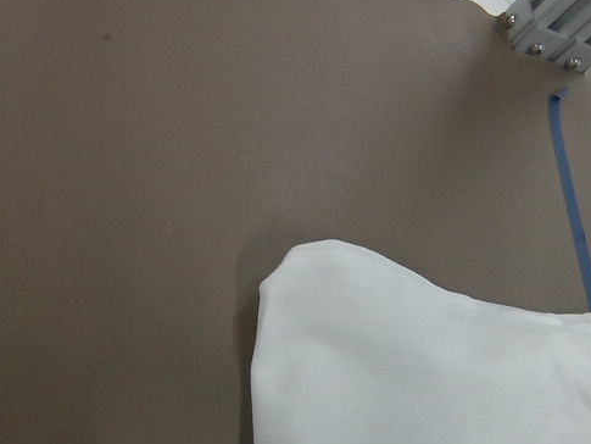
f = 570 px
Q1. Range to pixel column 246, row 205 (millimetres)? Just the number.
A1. 256

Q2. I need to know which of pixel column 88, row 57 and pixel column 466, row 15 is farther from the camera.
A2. pixel column 466, row 15

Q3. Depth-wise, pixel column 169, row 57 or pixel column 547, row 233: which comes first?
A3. pixel column 169, row 57

